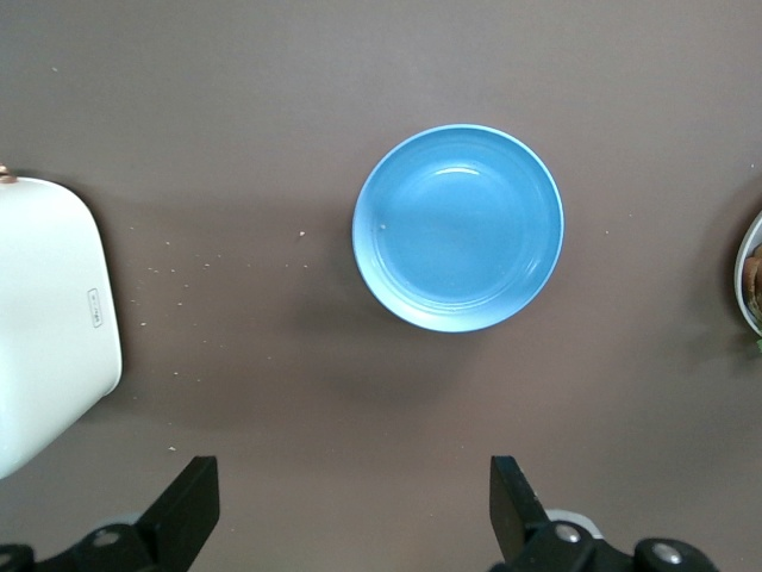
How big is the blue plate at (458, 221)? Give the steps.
Real size: about 19.7 cm
Opposite edges: (353, 228), (562, 228)
Size in the image = 562 - 353 = 209 px
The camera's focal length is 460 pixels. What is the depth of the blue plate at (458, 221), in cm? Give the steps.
Distance = focal length * real size / size in the image = 460 * 19.7 / 209 = 43.4 cm
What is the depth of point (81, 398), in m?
0.424
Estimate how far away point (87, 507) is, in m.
0.567
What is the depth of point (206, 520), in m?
0.141
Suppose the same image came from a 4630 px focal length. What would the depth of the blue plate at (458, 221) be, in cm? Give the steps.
Distance = focal length * real size / size in the image = 4630 * 19.7 / 209 = 436.4 cm
